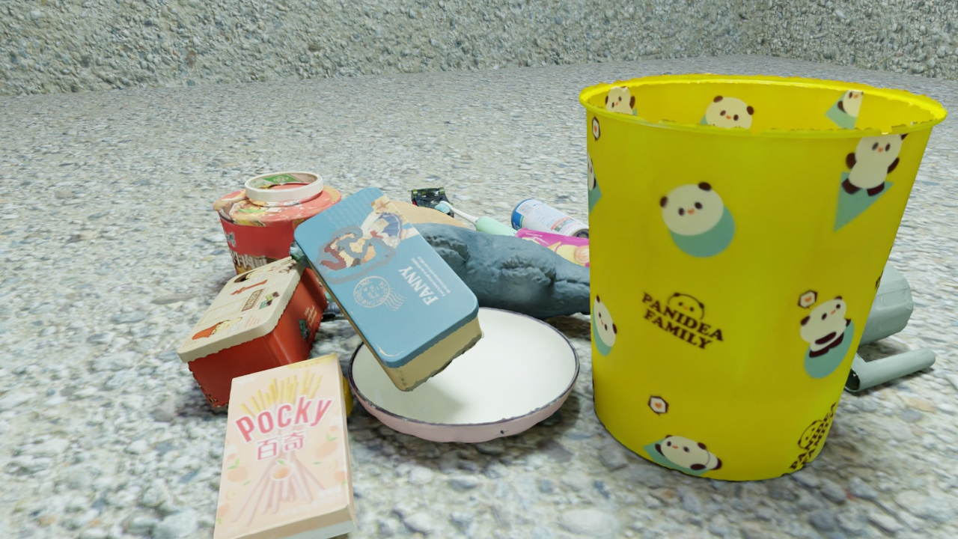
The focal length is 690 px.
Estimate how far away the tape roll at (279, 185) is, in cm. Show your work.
Endpoints: (244, 188), (323, 185)
Real span ≈ 8.9 cm
Span in pixels = √((323 - 244)² + (188 - 185)²) = 79 px
Distance = focal length × real span / span in pixels = 690 × 8.9 / 79 = 77.7 cm
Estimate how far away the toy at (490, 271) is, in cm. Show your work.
Endpoints: (420, 233), (590, 271)
Real span ≈ 17.4 cm
Span in pixels = √((590 - 420)² + (271 - 233)²) = 174 px
Distance = focal length × real span / span in pixels = 690 × 17.4 / 174 = 69.0 cm
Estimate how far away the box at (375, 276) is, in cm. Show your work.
Endpoints: (335, 204), (450, 362)
Real span ≈ 15.7 cm
Span in pixels = √((450 - 335)² + (362 - 204)²) = 195 px
Distance = focal length × real span / span in pixels = 690 × 15.7 / 195 = 55.6 cm
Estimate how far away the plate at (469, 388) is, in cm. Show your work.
Endpoints: (368, 411), (574, 349)
Real span ≈ 18.3 cm
Span in pixels = √((574 - 368)² + (411 - 349)²) = 215 px
Distance = focal length × real span / span in pixels = 690 × 18.3 / 215 = 58.7 cm
